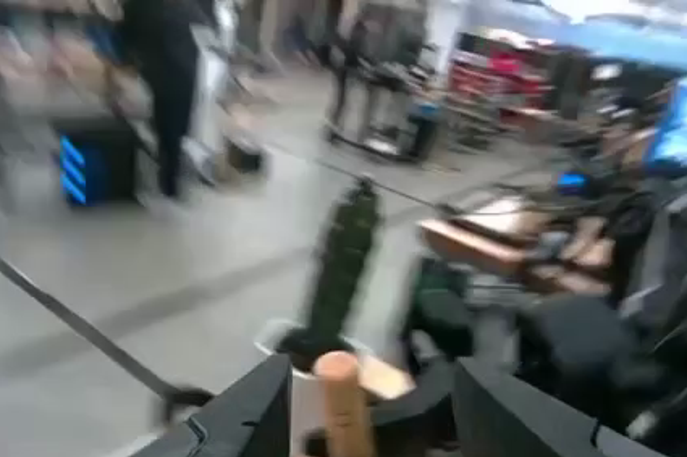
Is the wooden handle seen at (338, 370) less than 20 cm away from the gripper tips or not? Answer: yes
